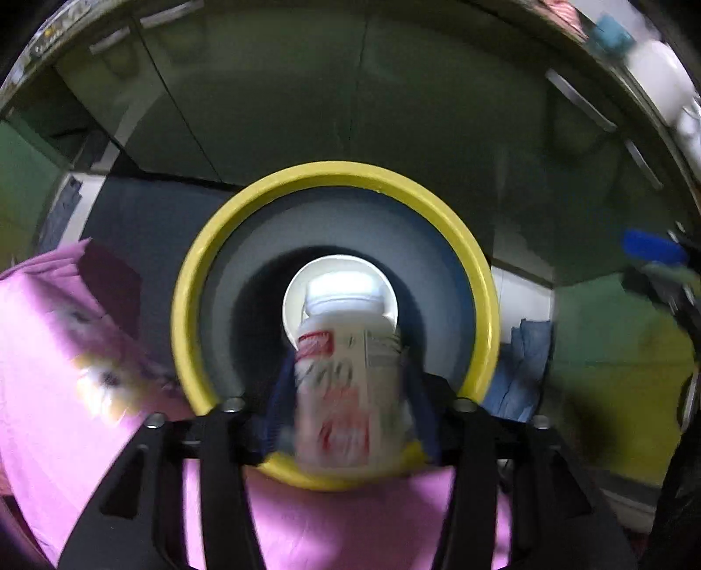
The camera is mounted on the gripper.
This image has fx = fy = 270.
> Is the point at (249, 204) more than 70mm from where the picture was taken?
Yes.
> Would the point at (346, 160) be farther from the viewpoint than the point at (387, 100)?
Yes.
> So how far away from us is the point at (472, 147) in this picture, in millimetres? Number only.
411
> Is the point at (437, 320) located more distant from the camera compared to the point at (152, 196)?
No.
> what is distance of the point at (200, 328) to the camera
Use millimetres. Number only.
175
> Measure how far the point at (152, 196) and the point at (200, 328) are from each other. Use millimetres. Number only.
1052
